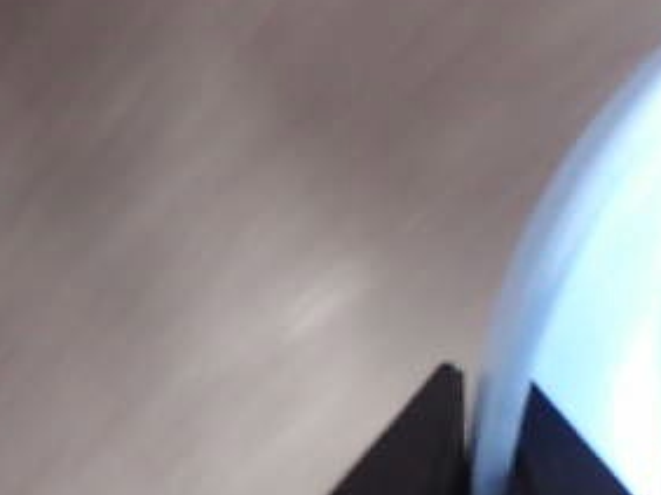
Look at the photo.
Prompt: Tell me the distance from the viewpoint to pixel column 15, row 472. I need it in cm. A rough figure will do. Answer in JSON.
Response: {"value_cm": 24}

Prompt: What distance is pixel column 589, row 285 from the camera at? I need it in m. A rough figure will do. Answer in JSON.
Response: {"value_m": 0.14}

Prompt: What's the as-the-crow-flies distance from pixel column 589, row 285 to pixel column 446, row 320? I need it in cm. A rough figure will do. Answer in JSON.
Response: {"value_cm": 11}

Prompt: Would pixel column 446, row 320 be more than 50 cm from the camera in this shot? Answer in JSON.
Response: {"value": false}

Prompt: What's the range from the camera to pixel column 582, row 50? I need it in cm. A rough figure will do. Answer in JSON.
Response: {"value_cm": 26}

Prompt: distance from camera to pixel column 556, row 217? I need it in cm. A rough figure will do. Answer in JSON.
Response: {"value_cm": 10}

